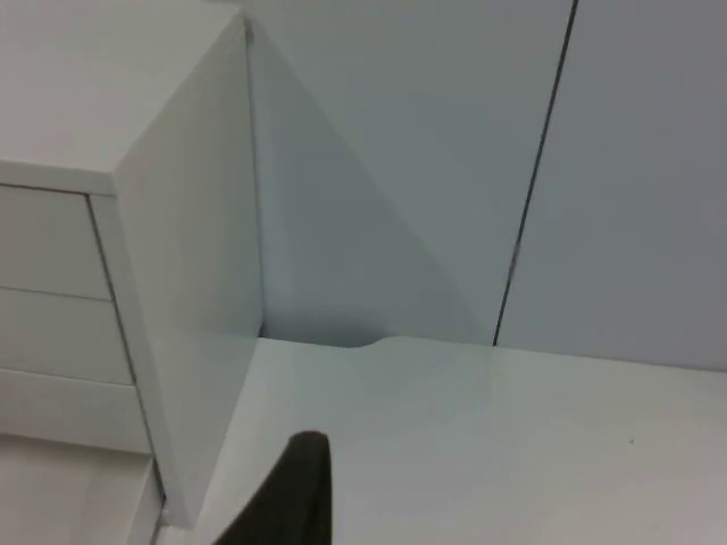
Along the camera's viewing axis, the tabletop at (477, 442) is 652 millimeters out.
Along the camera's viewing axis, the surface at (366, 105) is 590 millimeters out.
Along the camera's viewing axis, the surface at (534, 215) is 643 millimeters out.
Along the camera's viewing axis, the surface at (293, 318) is 760 millimeters out.
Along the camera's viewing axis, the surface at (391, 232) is 672 millimeters out.
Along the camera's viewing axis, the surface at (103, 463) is 528 millimeters out.
